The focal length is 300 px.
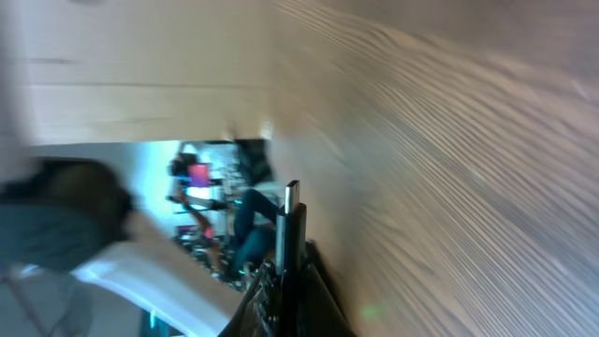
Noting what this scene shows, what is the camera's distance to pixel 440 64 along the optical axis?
0.218 metres

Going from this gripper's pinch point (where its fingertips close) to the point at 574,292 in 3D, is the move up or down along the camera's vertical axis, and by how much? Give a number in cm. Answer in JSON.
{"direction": "down", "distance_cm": 2.6}

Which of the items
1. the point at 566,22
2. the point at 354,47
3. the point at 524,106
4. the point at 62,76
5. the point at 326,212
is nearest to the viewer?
the point at 566,22

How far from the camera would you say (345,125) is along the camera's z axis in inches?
14.32

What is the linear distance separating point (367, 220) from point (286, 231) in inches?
10.19

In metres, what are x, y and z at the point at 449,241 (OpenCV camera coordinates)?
(0.112, 0.055, 0.220)

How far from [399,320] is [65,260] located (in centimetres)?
29.2

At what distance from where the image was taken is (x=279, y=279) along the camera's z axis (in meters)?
0.078

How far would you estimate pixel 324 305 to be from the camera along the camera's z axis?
0.213ft

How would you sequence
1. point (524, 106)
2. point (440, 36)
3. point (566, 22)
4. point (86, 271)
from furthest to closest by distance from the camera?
point (86, 271)
point (440, 36)
point (524, 106)
point (566, 22)

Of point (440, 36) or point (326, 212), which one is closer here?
point (440, 36)

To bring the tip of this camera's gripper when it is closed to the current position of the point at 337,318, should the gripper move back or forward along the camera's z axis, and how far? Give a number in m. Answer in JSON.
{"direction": "back", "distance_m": 0.035}

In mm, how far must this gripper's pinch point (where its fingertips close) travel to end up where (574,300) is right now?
148

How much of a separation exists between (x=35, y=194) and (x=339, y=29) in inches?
13.28

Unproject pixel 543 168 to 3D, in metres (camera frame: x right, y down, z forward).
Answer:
(0.128, 0.000, 0.156)

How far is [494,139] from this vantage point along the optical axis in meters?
0.181

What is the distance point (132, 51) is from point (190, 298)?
573mm

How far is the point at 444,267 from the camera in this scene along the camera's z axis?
0.744ft

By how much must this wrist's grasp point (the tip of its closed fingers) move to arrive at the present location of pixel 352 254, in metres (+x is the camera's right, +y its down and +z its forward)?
(0.068, 0.071, 0.273)

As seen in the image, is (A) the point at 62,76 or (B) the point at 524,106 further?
(A) the point at 62,76

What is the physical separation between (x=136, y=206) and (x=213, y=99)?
481 millimetres

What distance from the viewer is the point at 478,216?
0.641ft

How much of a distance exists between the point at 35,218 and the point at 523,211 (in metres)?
0.321

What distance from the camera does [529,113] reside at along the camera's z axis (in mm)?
161

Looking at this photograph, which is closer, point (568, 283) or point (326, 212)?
point (568, 283)

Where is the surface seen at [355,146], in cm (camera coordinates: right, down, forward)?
(6.6, -2.3, 34.6)

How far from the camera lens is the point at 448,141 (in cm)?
21.5
